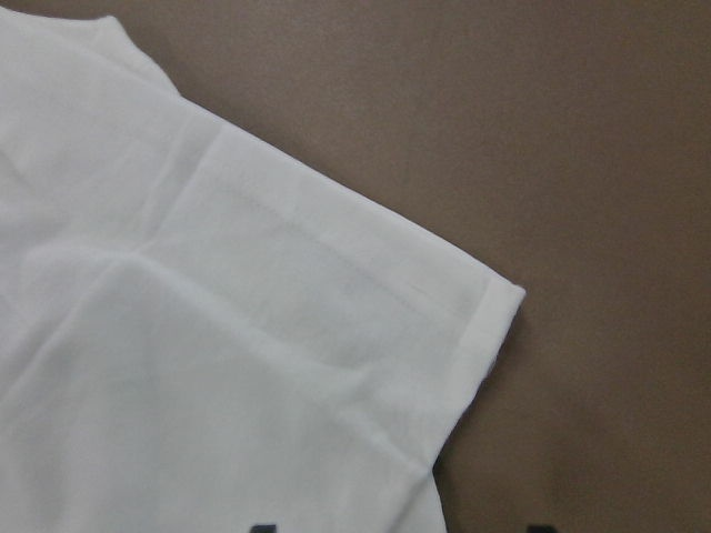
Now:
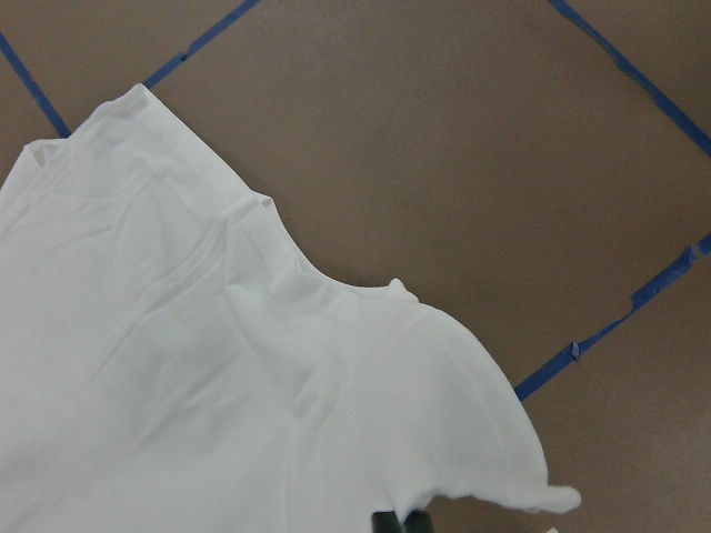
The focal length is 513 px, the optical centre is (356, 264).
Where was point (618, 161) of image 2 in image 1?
out of view
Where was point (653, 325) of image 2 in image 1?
out of view
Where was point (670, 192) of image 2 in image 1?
out of view
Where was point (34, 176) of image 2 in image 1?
out of view
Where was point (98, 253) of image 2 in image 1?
out of view
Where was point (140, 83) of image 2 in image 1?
out of view
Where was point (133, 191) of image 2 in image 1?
out of view
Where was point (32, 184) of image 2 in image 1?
out of view
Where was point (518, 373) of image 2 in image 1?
out of view
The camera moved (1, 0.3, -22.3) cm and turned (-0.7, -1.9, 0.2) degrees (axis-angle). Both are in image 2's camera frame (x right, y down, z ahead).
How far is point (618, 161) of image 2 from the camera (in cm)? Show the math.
Match in image 1: out of view, so can't triangulate
Estimated depth ≈ 38.6 cm
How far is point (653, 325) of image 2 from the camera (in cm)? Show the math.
Match in image 1: out of view, so can't triangulate
Estimated depth ≈ 36.1 cm
